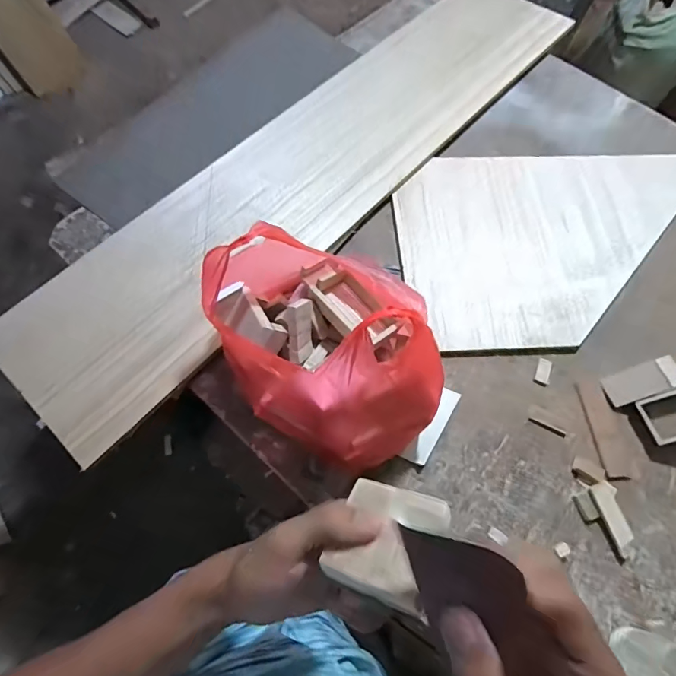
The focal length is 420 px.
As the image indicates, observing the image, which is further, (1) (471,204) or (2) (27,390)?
(1) (471,204)

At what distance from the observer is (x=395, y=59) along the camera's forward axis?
1.022 meters

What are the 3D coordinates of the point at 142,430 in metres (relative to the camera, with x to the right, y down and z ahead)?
(-0.637, 0.299, 1.375)

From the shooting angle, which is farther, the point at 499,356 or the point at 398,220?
the point at 398,220

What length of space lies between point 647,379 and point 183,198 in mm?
904

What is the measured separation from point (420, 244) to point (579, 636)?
0.693 metres

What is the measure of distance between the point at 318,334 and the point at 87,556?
121.3cm

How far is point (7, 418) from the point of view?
1.454 metres

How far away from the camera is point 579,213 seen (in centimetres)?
86.9

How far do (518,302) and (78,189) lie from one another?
34.09 inches

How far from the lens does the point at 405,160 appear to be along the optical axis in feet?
2.904

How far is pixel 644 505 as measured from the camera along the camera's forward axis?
681mm

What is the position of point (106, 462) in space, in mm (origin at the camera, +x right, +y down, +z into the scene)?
(-736, 394, 1345)

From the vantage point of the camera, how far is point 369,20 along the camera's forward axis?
1090 mm

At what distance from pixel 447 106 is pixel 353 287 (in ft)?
2.073

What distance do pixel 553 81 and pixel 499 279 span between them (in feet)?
1.942

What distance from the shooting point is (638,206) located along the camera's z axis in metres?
0.885

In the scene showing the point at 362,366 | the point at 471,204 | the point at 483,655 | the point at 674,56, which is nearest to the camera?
the point at 483,655

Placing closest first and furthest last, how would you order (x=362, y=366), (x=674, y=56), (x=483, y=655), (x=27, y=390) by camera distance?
(x=483, y=655) → (x=362, y=366) → (x=27, y=390) → (x=674, y=56)

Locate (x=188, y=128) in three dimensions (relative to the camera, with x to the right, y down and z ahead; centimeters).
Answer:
(-38.3, -54.0, 106.1)

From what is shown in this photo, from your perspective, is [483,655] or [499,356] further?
[499,356]

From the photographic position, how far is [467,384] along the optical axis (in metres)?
0.754

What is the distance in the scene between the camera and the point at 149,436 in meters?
1.389
